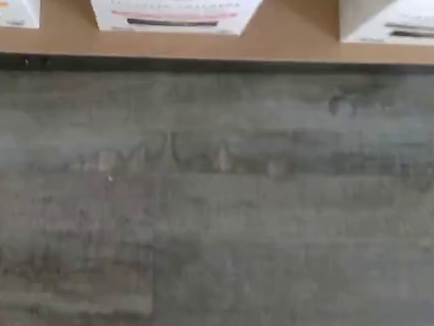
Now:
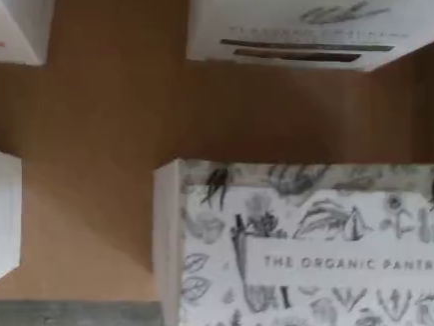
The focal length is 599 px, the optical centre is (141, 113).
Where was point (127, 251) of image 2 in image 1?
[319, 25]
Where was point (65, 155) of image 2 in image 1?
out of view
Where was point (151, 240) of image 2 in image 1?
[337, 17]
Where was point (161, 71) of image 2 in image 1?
out of view
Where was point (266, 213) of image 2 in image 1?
out of view
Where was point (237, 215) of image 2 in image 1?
out of view
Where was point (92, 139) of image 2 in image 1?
out of view
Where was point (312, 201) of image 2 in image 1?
out of view
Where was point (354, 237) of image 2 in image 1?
out of view
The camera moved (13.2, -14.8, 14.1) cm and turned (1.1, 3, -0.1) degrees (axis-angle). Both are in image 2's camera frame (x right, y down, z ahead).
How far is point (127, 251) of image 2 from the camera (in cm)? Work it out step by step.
Same point in image 1: (319, 25)
Lens distortion: small
With the camera's turn undone = (319, 25) rotated by (-1.1, -3, 0.1) degrees = (285, 38)
Disparity in y = 38 - 251 = -213 px
Pixels from centre = 38 - 113 = -75 px
Depth = (focal length * move down - pixels from centre * move ahead) / disparity = (599 * (-14.8) - (-75) * 14.1) / (-213) = (-8865.2 - (-1057.5)) / (-213) = -7807.7 / (-213) = 36.7 cm
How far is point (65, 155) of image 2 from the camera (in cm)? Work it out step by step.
Same point in image 1: out of view, so can't triangulate
Depth ~ 37.8 cm
